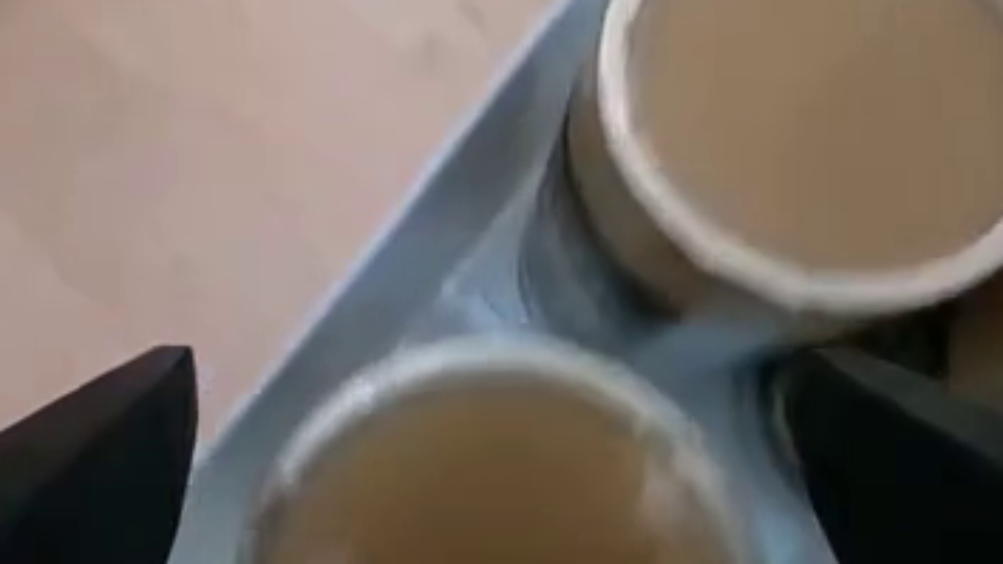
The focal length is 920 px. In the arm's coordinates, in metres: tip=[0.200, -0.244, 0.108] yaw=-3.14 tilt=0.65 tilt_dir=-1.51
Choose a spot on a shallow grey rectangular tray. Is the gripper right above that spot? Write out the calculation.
Shallow grey rectangular tray: at (432, 284)
Going straight down, the gripper lands at: (489, 383)
Gap right in the picture ≈ -0.008 m
Gap up in the picture ≈ 0.036 m
Picture right, in the arm's axes = (cos(yaw), sin(yaw)) = (cos(-3.14), sin(-3.14)) = (-1.000, -0.002)
Picture up, in the arm's axes = (-sin(yaw), cos(yaw)) = (0.002, -1.000)
Move = gap right * picture right + gap up * picture up = -0.008 * (-1.000, -0.002) + 0.036 * (0.002, -1.000) = (0.008, -0.036) m
New position = tip + move = (0.200, -0.244) + (0.008, -0.036) = (0.208, -0.280) m
Length of the move = sqrt(0.008^2 + (-0.036)^2) = 0.037 m
Lined up (within 0.02 m)? 0.037 >= 0.02, so no
